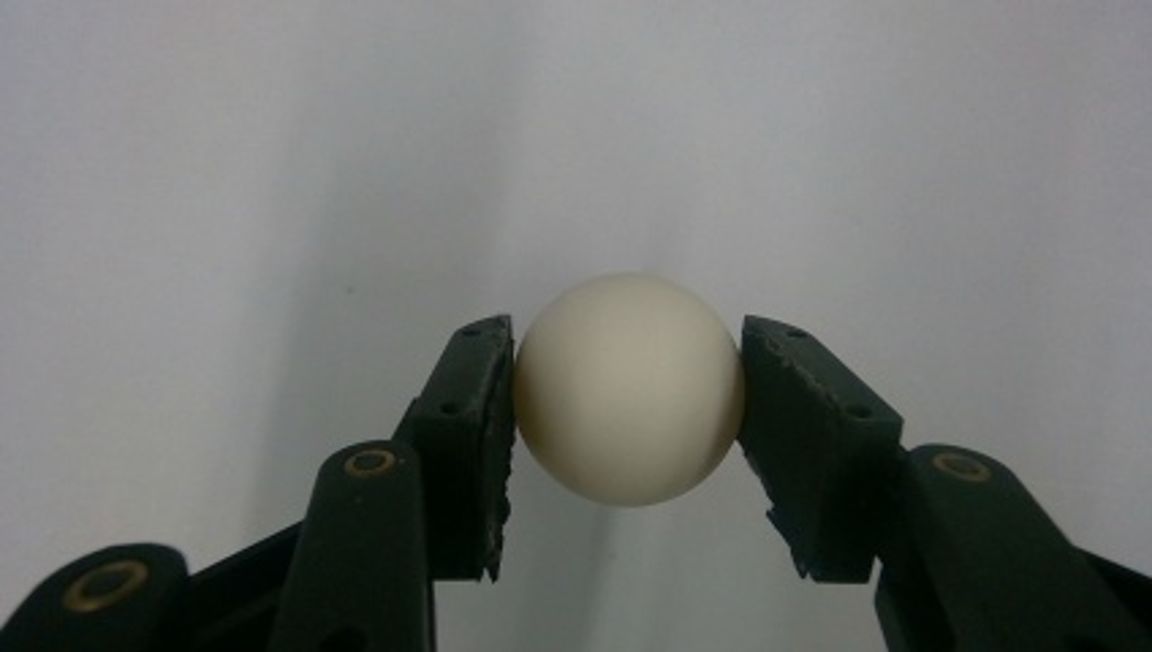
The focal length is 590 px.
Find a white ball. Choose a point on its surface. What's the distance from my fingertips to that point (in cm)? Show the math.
Where the fingertips would meet: at (626, 365), depth ~ 11.4 cm
White ball: at (626, 389), depth ~ 7.9 cm
Ahead = object depth - fingertip depth = 7.9 - 11.4 = -3.5 cm
Right of the fingertips ~ -0.3 cm
Down from the fingertips ~ 0.1 cm
Total distance = sqrt(ahead**2 + right**2 + down**2) = sqrt((-3.5)**2 + (-0.3)**2 + 0.1**2) = 3.5 cm
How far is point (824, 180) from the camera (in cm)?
16.3
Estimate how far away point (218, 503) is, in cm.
17.4
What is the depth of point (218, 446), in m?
0.17
